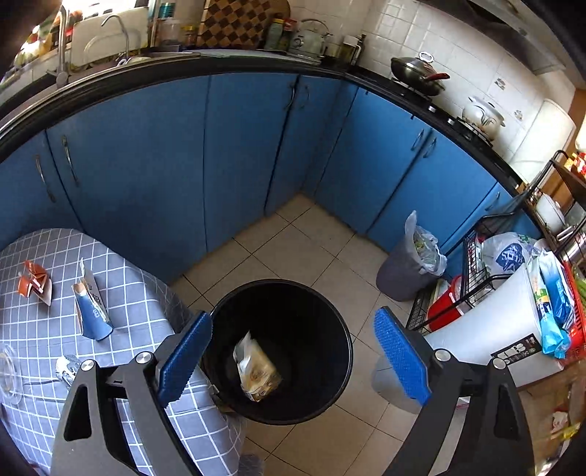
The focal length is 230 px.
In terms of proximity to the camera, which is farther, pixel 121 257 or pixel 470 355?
pixel 470 355

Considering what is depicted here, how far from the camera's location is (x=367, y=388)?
0.74 metres

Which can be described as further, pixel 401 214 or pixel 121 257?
pixel 401 214

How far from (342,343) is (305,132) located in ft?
2.76

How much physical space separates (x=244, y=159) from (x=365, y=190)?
0.64 m

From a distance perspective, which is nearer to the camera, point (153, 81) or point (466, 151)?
point (153, 81)

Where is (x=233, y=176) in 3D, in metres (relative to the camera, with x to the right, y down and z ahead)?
(-0.200, -0.241, 0.705)

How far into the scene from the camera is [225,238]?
3.041 ft

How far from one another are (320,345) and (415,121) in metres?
0.90

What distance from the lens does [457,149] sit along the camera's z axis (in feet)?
2.23

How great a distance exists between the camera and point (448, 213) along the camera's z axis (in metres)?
0.86

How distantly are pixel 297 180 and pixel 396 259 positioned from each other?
637 mm

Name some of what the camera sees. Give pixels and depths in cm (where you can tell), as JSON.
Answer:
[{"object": "clear glass", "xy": [70, 366]}, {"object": "grey lined waste bin", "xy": [414, 264], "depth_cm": 84.3}, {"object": "pale wrapper", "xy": [256, 370]}]

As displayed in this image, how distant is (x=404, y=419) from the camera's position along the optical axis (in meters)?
0.67

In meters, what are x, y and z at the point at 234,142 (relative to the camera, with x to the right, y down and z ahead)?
(-0.174, -0.314, 0.595)

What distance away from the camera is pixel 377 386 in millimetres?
729

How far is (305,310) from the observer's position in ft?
1.25

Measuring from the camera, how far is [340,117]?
909 mm
